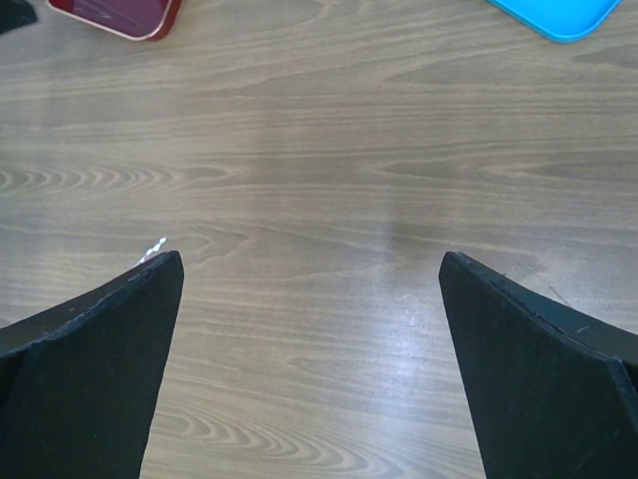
Q: How far does the spot at (149, 248) lie from the point of view of this shot? Give it in metres.
A: 0.446
Q: How much distance lies between the spot at (152, 433) and the spot at (57, 379), point to point? Give it in metres.
A: 0.395
Q: Distance from the spot at (528, 5) to the spot at (149, 248)? Give it in metres.
A: 0.392
